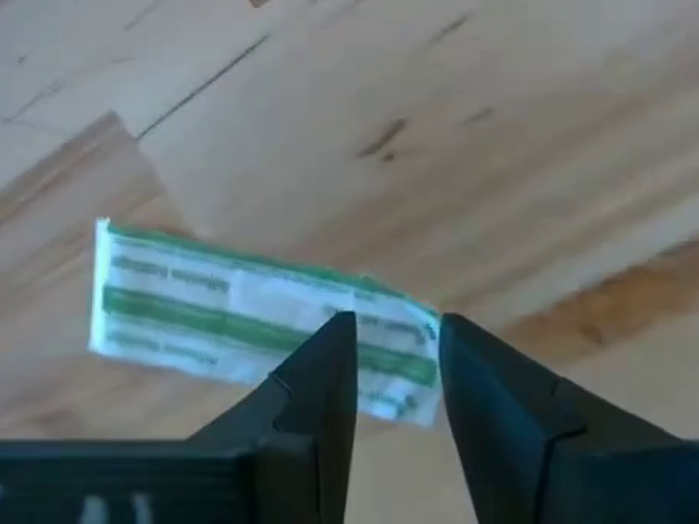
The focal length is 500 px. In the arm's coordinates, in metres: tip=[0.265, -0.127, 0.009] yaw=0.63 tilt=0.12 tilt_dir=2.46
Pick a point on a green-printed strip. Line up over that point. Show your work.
Green-printed strip: at (249, 331)
Spot straight below the gripper: (404, 329)
Offset right in the image: about -0.037 m
Offset up in the image: about -0.001 m
Image right, in the arm's axes = (cos(yaw), sin(yaw)) = (cos(0.63), sin(0.63)) = (0.808, 0.589)
Image up, in the arm's axes = (-sin(yaw), cos(yaw)) = (-0.589, 0.808)
Move = offset right * image right + offset up * image up = -0.037 * (0.808, 0.589) + (-0.001) * (-0.589, 0.808) = (-0.029, -0.023) m
New position = tip + move = (0.265, -0.127) + (-0.029, -0.023) = (0.236, -0.150) m
Length of the move = sqrt((-0.029)^2 + (-0.023)^2) = 0.037 m
Lined up already (within 0.02 m)? 0.037 >= 0.02, so no
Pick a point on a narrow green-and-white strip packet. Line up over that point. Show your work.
Narrow green-and-white strip packet: at (208, 309)
Spot straight below the gripper: (404, 329)
Offset right in the image: about -0.047 m
Offset up in the image: about 0.003 m
Image right, in the arm's axes = (cos(yaw), sin(yaw)) = (cos(0.63), sin(0.63)) = (0.808, 0.589)
Image up, in the arm's axes = (-sin(yaw), cos(yaw)) = (-0.589, 0.808)
Move = offset right * image right + offset up * image up = -0.047 * (0.808, 0.589) + 0.003 * (-0.589, 0.808) = (-0.040, -0.025) m
New position = tip + move = (0.265, -0.127) + (-0.040, -0.025) = (0.225, -0.152) m
Length of the move = sqrt((-0.040)^2 + (-0.025)^2) = 0.047 m
Lined up already (within 0.02 m)? 0.047 >= 0.02, so no
